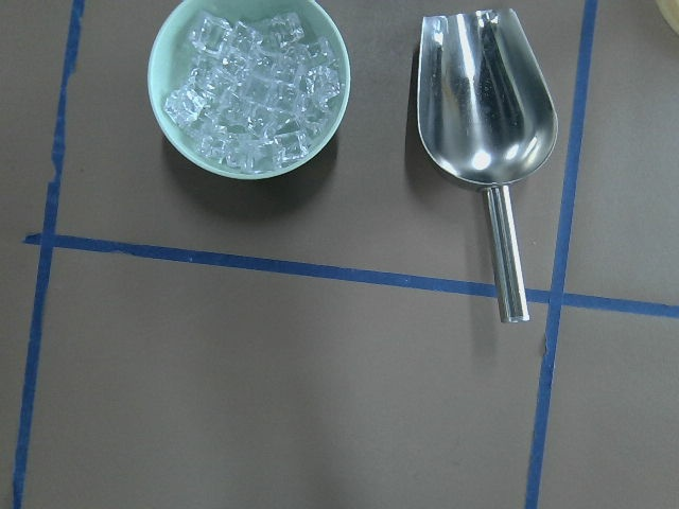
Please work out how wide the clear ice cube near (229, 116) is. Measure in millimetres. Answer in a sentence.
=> A gripper closing on the clear ice cube near (229, 116) needs an opening of about 28 mm.
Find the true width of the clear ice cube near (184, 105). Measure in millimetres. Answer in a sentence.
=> Width-wise, the clear ice cube near (184, 105) comes in at 25 mm.
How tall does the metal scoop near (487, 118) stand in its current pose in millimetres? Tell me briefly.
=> The metal scoop near (487, 118) stands 55 mm high.
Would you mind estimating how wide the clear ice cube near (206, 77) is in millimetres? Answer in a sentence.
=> The breadth of the clear ice cube near (206, 77) is about 23 mm.
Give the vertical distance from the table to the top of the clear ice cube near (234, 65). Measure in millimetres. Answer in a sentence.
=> The top of the clear ice cube near (234, 65) is 35 mm above the table.
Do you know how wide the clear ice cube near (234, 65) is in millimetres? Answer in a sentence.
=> In reality, the clear ice cube near (234, 65) is 21 mm wide.
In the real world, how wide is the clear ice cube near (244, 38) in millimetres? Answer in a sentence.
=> The width across the clear ice cube near (244, 38) works out to 21 mm.
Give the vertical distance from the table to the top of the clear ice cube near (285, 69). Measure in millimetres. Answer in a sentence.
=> Measured up from the table, the highest point of the clear ice cube near (285, 69) is at 35 mm.
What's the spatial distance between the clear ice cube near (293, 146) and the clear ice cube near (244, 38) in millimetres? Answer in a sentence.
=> The actual distance between the clear ice cube near (293, 146) and the clear ice cube near (244, 38) is close to 88 mm.
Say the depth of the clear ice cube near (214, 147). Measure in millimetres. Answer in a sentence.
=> Seen from the camera, the clear ice cube near (214, 147) lies at a depth of 347 mm.
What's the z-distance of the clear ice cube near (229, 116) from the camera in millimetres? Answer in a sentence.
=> The depth of the clear ice cube near (229, 116) is 350 mm.
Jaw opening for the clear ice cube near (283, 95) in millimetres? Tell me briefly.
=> The clear ice cube near (283, 95) measures 20 mm across.
